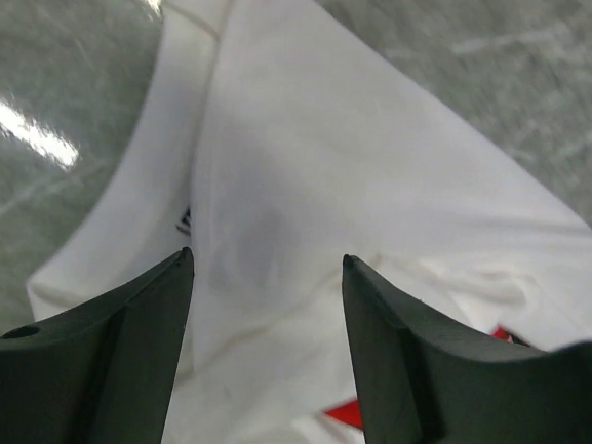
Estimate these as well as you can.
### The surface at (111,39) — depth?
16.6 centimetres.

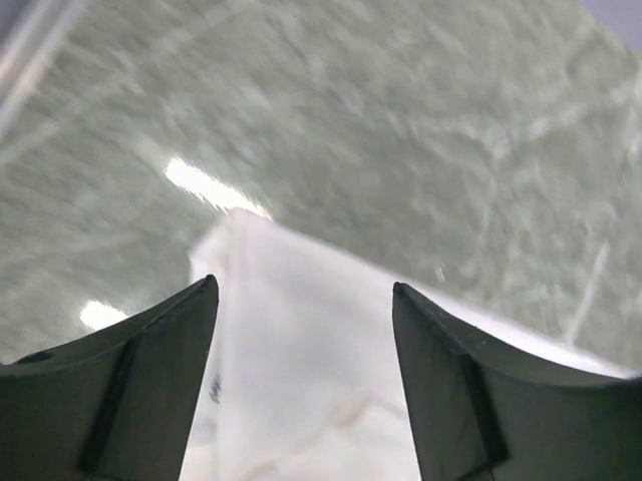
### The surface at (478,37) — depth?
32.6 centimetres.

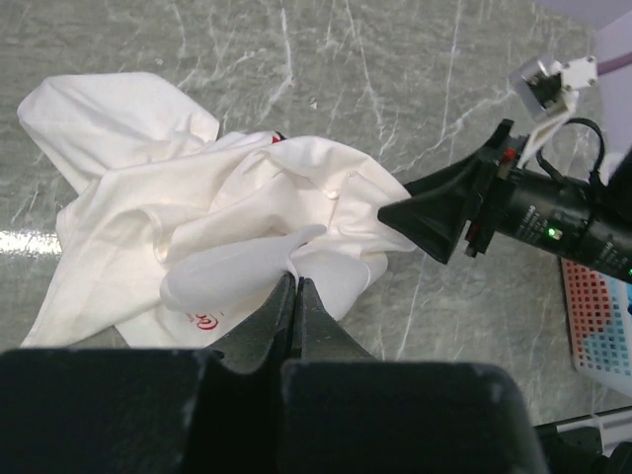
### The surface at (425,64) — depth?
55.5 centimetres.

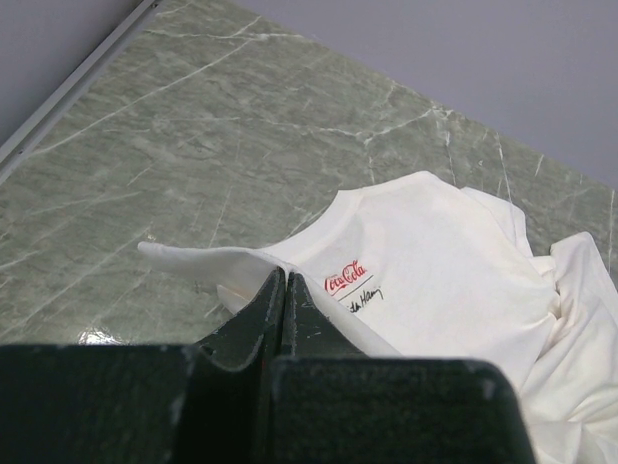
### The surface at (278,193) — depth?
43.9 centimetres.

